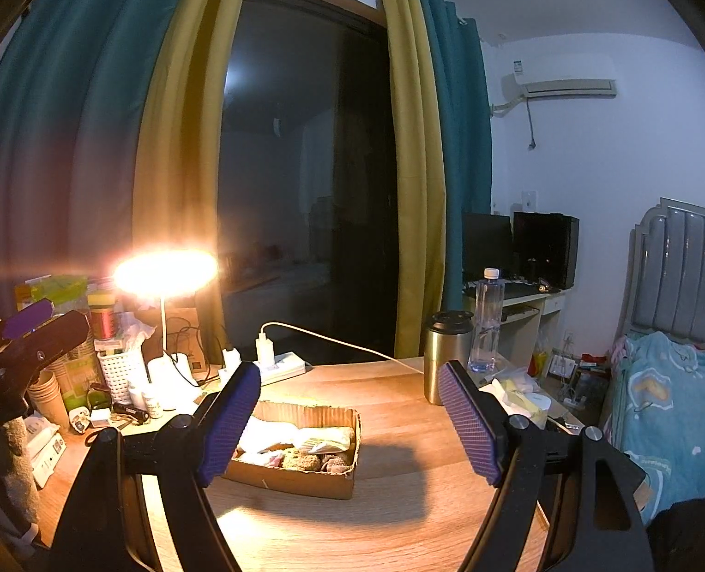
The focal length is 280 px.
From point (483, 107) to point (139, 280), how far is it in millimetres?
1803

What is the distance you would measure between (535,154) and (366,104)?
1.363m

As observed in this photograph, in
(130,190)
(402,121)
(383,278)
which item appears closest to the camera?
(130,190)

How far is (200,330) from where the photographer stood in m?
0.624

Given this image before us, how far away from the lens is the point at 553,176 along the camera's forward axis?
1.504 m

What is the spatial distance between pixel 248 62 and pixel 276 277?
0.893m

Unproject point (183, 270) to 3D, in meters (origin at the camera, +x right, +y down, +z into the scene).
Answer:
(-0.250, -0.023, 0.369)

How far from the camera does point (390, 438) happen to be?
15.90 inches

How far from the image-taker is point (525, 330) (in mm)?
1436

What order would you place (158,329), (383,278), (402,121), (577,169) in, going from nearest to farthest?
(158,329)
(402,121)
(383,278)
(577,169)

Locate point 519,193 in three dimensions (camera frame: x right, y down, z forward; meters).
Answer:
(1.209, -0.666, 1.726)

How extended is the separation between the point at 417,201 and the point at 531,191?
4.178ft

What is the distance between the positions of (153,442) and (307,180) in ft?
3.450

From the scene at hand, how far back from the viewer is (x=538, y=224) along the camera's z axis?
1.482 m

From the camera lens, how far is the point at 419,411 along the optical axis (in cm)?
47.0

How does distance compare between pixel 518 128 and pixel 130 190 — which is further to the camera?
pixel 518 128

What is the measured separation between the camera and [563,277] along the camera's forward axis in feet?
4.414

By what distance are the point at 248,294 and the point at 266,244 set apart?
0.593 feet

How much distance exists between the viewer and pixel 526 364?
1477 millimetres

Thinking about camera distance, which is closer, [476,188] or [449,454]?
[449,454]

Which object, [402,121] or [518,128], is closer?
[402,121]

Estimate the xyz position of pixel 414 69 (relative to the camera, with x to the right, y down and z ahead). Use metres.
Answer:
(0.247, -0.854, 0.866)

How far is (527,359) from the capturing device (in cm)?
146.9
